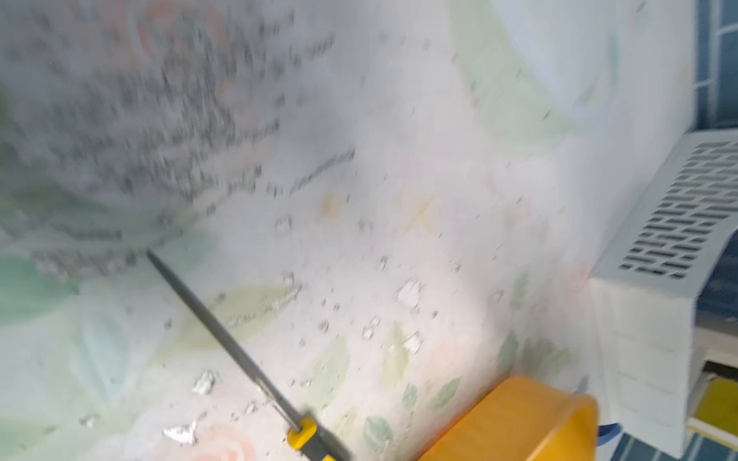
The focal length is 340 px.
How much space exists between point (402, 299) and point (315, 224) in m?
0.075

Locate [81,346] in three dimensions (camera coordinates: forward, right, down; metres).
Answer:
(0.125, -0.107, 0.041)

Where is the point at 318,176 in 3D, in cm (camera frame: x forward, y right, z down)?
(16.8, -2.4, -2.3)

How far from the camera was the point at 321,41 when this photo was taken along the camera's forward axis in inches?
6.30

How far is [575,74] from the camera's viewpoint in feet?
0.899

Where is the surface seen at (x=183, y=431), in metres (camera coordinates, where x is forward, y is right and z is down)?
(0.148, -0.085, 0.086)

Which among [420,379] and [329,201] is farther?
[420,379]

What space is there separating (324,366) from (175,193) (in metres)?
0.110

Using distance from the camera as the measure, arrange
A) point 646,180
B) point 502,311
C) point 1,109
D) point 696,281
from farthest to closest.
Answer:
point 646,180 > point 696,281 > point 502,311 > point 1,109

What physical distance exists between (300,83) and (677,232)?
39.7 cm

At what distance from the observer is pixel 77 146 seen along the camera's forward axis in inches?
4.70

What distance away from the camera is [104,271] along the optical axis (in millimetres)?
127

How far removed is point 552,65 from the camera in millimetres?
255

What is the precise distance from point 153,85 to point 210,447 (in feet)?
0.485

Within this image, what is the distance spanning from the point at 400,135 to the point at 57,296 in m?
0.160

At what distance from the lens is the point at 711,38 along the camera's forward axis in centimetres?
41.8

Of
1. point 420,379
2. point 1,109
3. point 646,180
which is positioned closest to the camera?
point 1,109

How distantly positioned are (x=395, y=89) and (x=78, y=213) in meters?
0.144

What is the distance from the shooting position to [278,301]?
165mm

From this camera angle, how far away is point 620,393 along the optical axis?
450mm

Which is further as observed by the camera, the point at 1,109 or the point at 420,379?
the point at 420,379

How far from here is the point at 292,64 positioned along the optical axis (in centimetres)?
15.4

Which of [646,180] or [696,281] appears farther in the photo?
[646,180]
